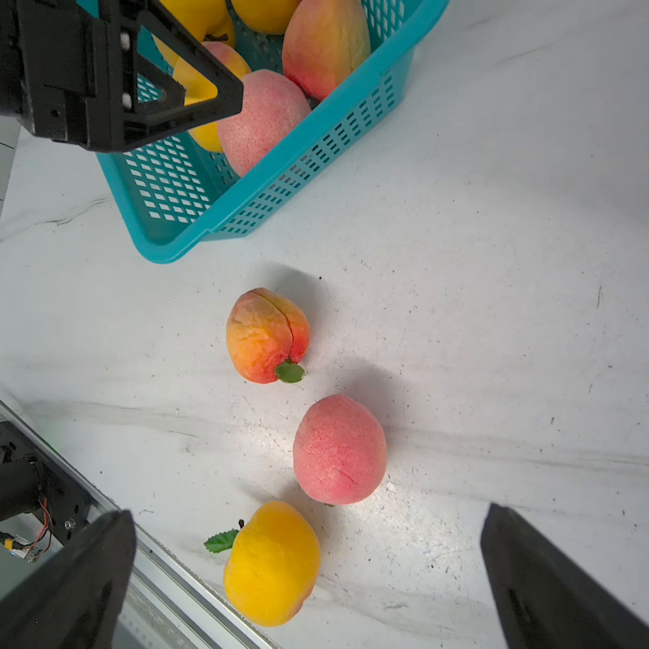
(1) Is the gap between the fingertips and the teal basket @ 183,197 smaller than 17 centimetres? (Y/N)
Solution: N
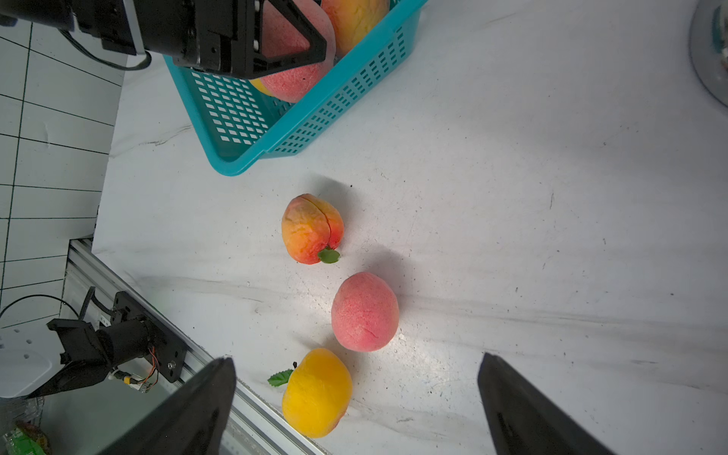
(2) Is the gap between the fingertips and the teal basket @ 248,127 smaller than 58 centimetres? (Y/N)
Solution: Y
